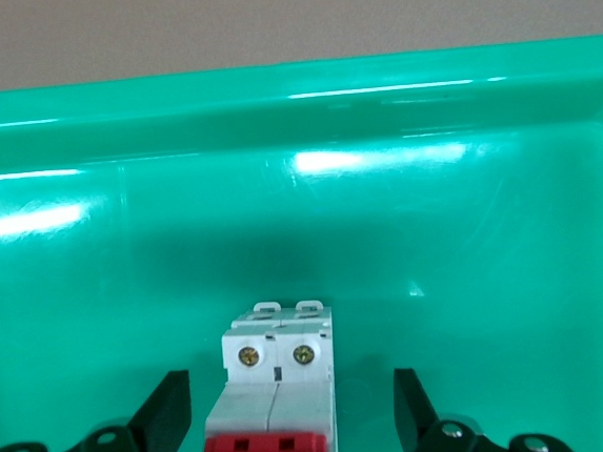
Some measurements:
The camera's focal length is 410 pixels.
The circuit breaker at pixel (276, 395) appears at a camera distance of 12.6 centimetres.
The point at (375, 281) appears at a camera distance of 17.0 centimetres.
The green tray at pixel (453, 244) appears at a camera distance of 16.6 centimetres.
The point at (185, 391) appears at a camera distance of 15.0 centimetres.
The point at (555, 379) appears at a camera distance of 16.6 centimetres.
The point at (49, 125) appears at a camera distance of 14.9 centimetres.
